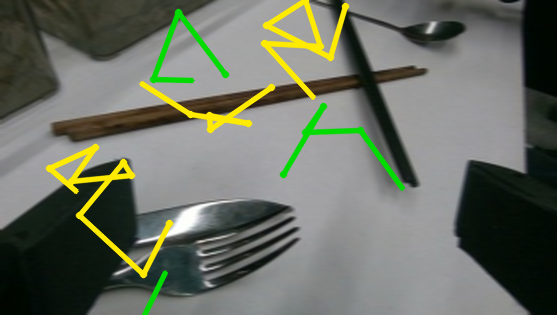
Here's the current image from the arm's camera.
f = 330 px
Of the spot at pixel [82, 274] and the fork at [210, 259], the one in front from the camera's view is the spot at pixel [82, 274].
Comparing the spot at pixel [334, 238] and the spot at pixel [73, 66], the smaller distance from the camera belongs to the spot at pixel [334, 238].
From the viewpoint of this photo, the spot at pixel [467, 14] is 35 cm away.
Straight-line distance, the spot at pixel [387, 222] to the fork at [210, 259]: 9 cm.
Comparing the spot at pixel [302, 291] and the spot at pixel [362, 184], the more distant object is the spot at pixel [362, 184].
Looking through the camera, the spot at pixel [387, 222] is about 17 cm away.
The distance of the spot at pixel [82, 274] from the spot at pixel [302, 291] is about 10 cm.
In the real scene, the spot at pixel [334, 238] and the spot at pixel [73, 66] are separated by 19 cm, point to point.
